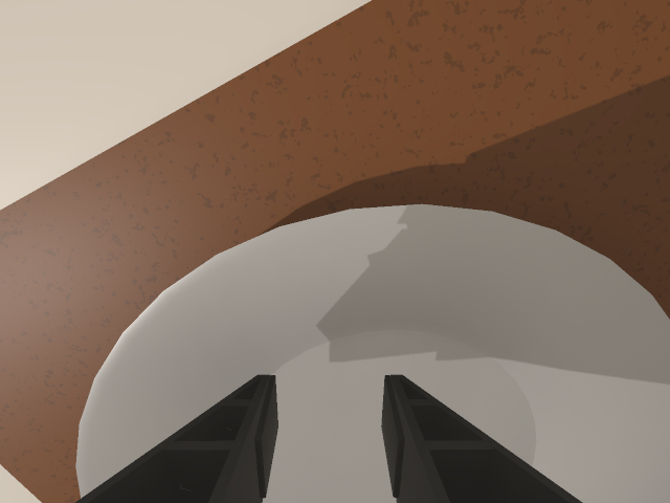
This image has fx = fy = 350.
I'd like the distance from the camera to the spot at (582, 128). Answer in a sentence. I'd say 8.3 cm.
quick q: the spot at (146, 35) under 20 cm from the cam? Yep.
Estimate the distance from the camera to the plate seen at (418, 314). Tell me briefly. About 9.0 cm from the camera.
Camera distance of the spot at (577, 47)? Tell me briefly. 7.8 cm from the camera.
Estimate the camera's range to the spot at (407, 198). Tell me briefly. 8.8 cm.
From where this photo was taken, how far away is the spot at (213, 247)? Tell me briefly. 9.0 cm from the camera.
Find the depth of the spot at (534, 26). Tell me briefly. 7.6 cm.
